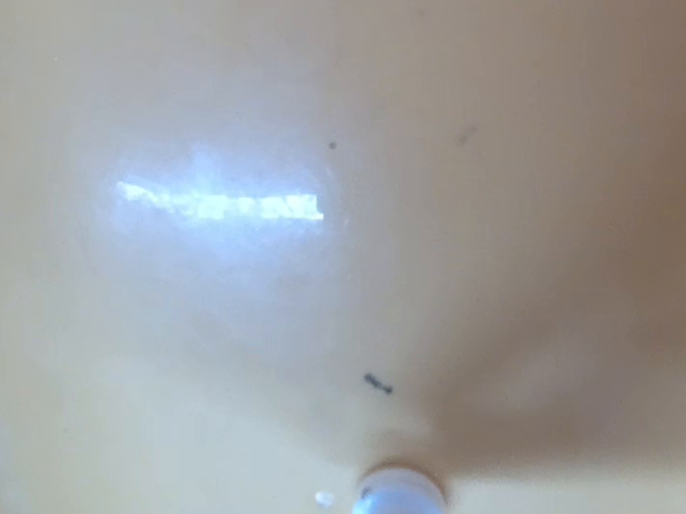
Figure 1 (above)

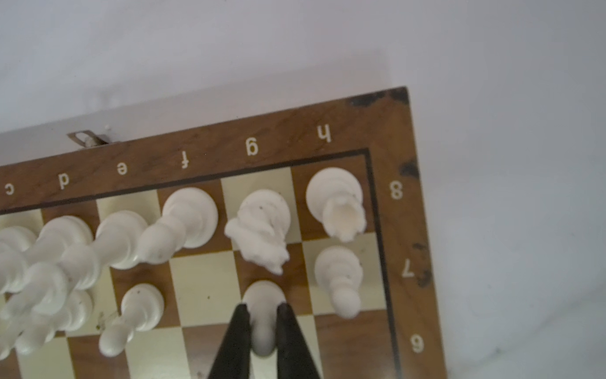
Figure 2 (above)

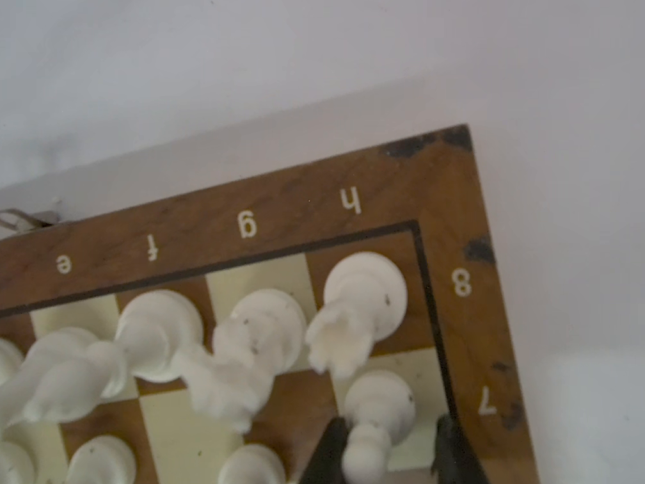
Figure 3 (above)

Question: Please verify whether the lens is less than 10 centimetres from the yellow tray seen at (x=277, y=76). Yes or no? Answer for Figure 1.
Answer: Yes

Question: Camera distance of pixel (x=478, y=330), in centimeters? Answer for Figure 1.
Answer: 9.5

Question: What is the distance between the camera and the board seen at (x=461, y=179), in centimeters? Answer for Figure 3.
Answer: 8.8

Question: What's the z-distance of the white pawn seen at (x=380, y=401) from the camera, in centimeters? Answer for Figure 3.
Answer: 9.4

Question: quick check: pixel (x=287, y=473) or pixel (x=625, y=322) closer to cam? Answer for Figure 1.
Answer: pixel (x=625, y=322)

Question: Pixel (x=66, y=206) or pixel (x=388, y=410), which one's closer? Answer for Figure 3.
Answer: pixel (x=388, y=410)

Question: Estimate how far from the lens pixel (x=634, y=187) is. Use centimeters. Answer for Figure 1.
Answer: 8.0

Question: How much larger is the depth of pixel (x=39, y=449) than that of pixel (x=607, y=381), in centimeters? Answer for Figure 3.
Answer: 3.3

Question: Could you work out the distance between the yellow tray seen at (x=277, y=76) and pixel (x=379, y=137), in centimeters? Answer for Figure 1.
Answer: 1.5

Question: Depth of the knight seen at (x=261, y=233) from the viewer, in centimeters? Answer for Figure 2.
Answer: 8.1

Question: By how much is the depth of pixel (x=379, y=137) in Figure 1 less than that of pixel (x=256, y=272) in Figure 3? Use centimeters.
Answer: 2.3

